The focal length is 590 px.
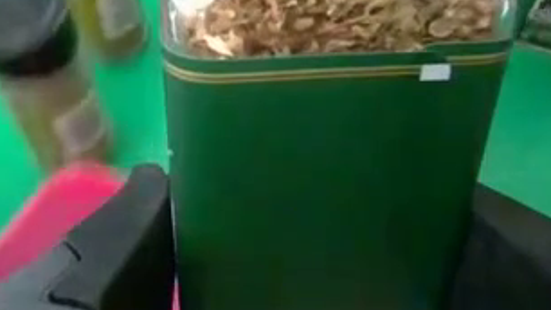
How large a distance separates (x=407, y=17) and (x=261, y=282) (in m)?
0.04

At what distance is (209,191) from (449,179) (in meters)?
0.03

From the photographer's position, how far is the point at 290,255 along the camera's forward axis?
0.08m

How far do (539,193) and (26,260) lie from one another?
0.25m

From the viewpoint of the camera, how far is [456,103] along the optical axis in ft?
0.23

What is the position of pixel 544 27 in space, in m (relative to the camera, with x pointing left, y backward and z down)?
(-0.160, -0.349, -0.076)

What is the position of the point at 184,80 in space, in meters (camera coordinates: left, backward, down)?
(0.011, -0.066, -0.009)

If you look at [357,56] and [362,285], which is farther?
[362,285]

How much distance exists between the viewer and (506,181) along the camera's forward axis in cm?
32.0

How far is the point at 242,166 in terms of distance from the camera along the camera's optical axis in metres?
0.07

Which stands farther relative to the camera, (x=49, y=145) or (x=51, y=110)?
(x=49, y=145)

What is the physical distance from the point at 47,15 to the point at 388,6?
19.6 centimetres

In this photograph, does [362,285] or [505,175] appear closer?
[362,285]

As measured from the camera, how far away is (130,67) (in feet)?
1.14

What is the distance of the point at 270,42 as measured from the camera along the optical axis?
6.3 cm

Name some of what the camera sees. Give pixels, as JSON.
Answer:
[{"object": "dark glass spice jar", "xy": [339, 125]}]

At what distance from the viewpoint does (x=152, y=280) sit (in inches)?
3.09

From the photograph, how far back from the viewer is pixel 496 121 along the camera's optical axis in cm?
33.9
